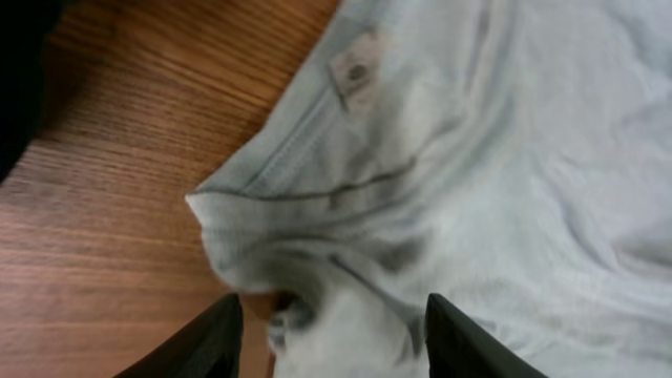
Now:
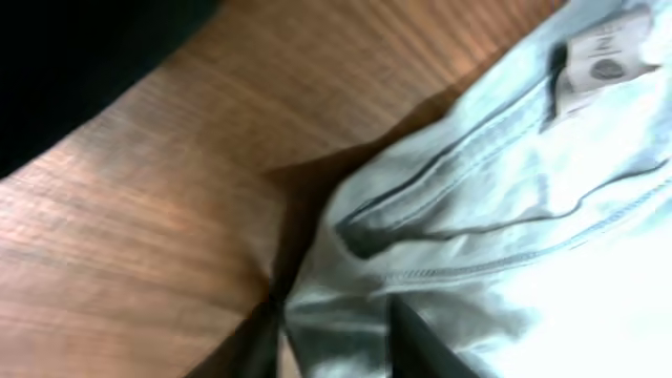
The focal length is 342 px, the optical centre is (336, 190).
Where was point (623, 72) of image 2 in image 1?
[366, 72]
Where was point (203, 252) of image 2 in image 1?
[119, 260]
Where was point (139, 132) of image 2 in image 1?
[45, 190]
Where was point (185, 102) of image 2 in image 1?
[71, 163]
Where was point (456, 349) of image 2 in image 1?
[350, 293]
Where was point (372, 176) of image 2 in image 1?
[223, 180]
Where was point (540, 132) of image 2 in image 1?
[346, 120]
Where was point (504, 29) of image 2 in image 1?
[285, 60]
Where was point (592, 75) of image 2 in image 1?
[347, 77]
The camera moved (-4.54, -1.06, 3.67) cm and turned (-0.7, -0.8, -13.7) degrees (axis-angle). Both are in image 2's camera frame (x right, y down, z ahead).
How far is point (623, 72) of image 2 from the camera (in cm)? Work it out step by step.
In image 1: (366, 72)
Lens distortion: small
With the camera's turn undone = (366, 72) rotated by (0.7, 0.8, 13.7) degrees = (399, 78)
Parallax in x = 399 - 623 = -224 px
Pixels from centre = 399 - 336 = 63 px
Depth = (focal length * move right - pixels from centre * move ahead) / parallax = (342 * (-4.54) - 63 * 3.67) / (-224) = (-1552.68 - 231.21) / (-224) = -1783.89 / (-224) = 8.0 cm
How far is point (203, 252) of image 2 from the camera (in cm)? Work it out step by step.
In image 1: (119, 260)
Lens distortion: small
With the camera's turn undone = (119, 260) rotated by (0.7, 0.8, 13.7) degrees = (116, 203)
Parallax in x = 116 - 203 = -87 px
Pixels from centre = 116 - 336 = -220 px
Depth = (focal length * move right - pixels from centre * move ahead) / parallax = (342 * (-4.54) - (-220) * 3.67) / (-87) = (-1552.68 - (-807.4)) / (-87) = -745.28 / (-87) = 8.6 cm
